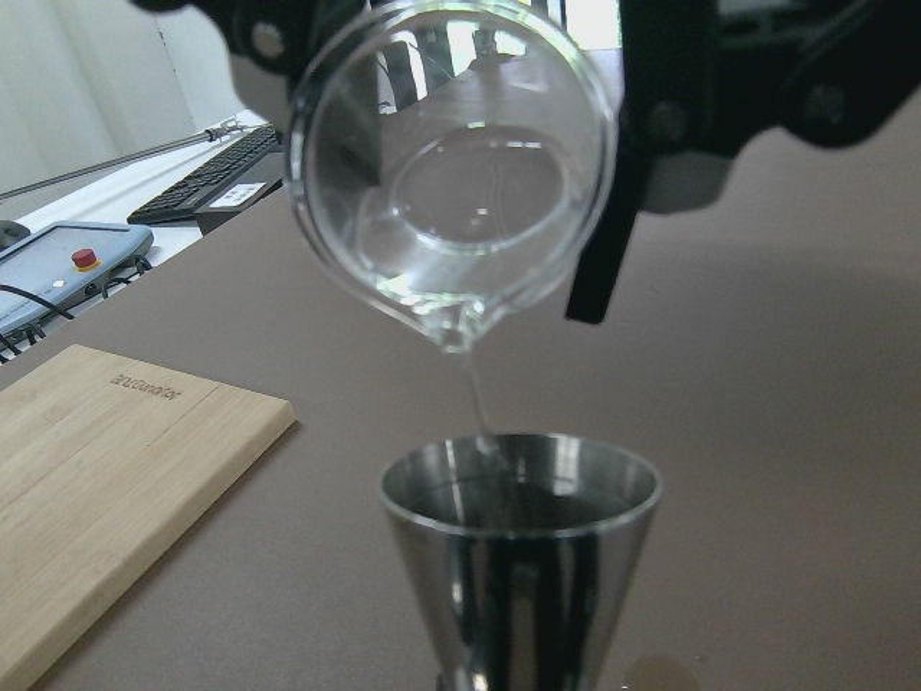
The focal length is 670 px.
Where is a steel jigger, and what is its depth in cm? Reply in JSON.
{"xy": [518, 554], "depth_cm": 10.1}
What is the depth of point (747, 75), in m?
0.11
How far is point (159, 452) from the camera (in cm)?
42.3
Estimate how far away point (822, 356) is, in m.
0.43
